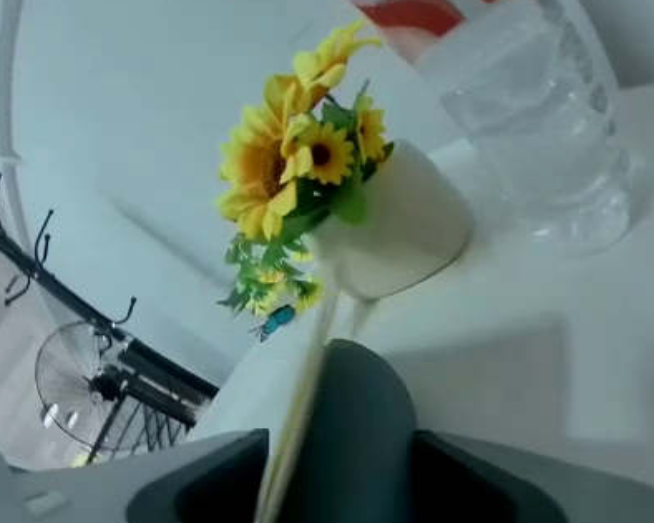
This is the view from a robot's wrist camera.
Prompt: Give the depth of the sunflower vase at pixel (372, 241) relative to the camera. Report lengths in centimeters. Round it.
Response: 16

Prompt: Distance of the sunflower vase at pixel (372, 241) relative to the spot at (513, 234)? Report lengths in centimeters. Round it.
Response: 9

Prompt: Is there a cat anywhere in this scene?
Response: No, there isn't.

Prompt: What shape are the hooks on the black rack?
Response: Curved

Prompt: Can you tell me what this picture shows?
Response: A tilted view of a white surface holding yellow artificial-looking flowers in a pale pot beside a clear plastic container, with a black rack with hooks in the background and a dark gripper in front.

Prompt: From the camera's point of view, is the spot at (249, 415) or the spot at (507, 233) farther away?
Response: spot at (249, 415)

